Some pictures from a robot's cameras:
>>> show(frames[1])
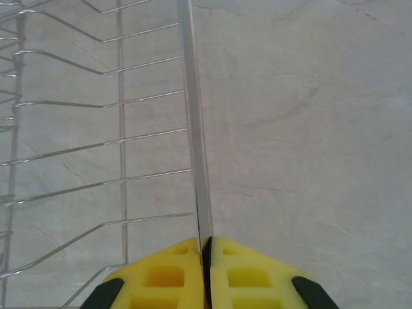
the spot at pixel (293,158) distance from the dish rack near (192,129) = 82 mm
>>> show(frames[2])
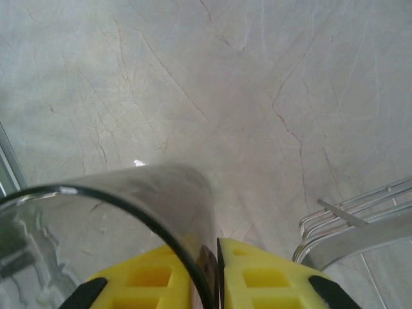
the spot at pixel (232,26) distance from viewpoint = 189 mm
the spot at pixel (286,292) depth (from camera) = 58 mm
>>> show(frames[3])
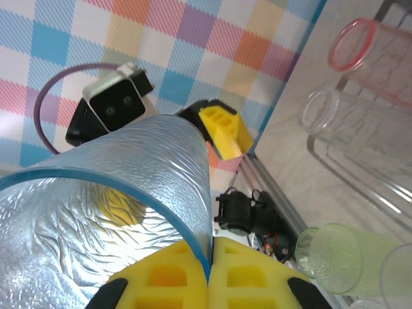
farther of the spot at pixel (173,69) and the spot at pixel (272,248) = the spot at pixel (173,69)
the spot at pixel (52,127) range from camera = 753 mm
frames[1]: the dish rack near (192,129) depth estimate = 207 mm
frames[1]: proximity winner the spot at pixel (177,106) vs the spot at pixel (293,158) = the spot at pixel (293,158)
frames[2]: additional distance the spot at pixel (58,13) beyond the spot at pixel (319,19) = 36 mm
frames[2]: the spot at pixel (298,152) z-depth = 188 mm
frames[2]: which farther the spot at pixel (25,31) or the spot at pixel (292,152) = the spot at pixel (25,31)
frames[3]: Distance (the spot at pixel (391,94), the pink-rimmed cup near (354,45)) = 128 mm
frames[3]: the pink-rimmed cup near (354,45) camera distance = 290 mm
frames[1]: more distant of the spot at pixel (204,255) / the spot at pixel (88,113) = the spot at pixel (88,113)
